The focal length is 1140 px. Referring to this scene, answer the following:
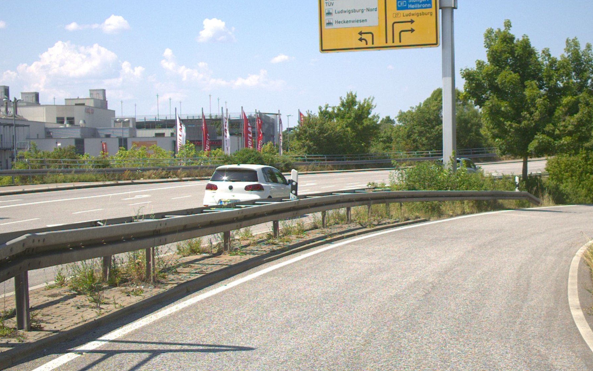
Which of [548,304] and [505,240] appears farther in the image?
[505,240]

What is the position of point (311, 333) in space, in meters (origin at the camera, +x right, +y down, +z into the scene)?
(0.14, 1.36, 10.53)

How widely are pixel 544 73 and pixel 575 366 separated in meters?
41.1

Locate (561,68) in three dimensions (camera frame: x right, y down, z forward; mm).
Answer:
(11440, -4997, 49285)

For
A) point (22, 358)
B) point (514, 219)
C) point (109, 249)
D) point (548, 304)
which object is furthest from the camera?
point (514, 219)

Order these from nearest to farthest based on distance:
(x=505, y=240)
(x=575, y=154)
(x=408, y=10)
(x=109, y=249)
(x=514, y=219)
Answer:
(x=109, y=249) → (x=505, y=240) → (x=514, y=219) → (x=408, y=10) → (x=575, y=154)

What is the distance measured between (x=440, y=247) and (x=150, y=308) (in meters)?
11.2

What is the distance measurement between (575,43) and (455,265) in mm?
42679

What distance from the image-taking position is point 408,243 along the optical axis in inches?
894

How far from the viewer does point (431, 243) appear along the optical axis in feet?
75.3

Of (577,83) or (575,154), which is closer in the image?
(577,83)

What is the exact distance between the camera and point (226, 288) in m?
14.2

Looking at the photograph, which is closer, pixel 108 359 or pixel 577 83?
pixel 108 359

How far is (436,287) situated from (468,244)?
8485mm

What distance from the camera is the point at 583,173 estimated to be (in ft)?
186

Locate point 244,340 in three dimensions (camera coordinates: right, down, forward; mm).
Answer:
(-461, 1360, 10072)

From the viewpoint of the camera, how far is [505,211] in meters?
37.4

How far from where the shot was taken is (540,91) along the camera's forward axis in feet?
155

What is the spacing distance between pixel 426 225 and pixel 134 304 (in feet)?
58.8

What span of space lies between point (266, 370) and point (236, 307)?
3673 mm

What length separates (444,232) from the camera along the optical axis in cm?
2639

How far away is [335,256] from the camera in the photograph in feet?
63.0

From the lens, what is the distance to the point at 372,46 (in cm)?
3956
